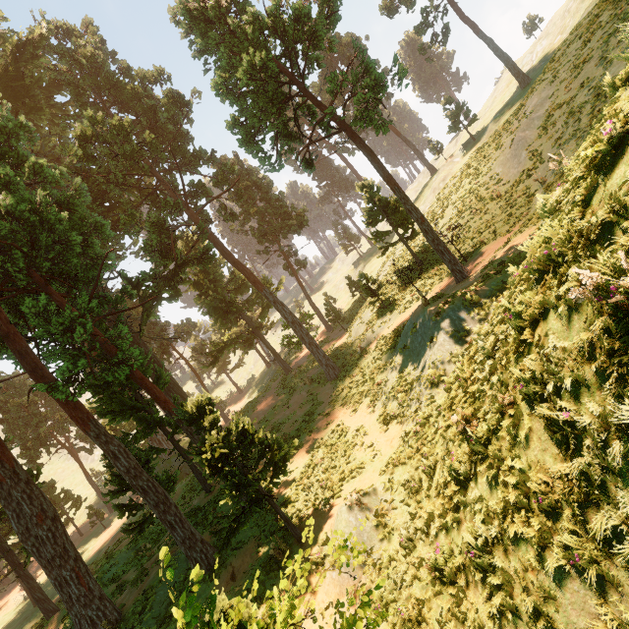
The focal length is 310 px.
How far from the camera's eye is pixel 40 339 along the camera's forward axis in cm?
1505

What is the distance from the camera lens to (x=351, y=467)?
1238 centimetres

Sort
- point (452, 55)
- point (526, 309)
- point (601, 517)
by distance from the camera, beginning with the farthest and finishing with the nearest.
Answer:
point (452, 55), point (526, 309), point (601, 517)

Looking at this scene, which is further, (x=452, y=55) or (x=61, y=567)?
(x=452, y=55)

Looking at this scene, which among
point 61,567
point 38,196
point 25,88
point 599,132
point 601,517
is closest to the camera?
point 601,517

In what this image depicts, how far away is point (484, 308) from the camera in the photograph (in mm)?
12008

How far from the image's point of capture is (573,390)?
4141mm

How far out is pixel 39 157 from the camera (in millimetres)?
28781

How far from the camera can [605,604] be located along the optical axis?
3578 mm

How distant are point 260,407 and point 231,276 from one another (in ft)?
47.1

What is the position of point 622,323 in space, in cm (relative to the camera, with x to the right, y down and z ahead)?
(321, 10, 328)

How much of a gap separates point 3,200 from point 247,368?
62587 mm

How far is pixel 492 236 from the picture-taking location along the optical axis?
1997 cm

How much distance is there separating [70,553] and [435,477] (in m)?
14.2

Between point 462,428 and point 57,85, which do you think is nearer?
point 462,428

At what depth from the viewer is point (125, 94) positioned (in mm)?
24656

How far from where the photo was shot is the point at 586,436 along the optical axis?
389cm

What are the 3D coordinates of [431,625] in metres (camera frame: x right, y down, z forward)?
(2.32, 6.14, 6.20)

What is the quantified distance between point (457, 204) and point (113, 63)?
3243 cm

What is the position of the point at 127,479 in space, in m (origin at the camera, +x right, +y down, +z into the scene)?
(-7.30, 6.42, 12.27)

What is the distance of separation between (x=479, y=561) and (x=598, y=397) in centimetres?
387

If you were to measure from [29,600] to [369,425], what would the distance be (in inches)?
1679

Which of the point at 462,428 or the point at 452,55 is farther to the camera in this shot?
the point at 452,55
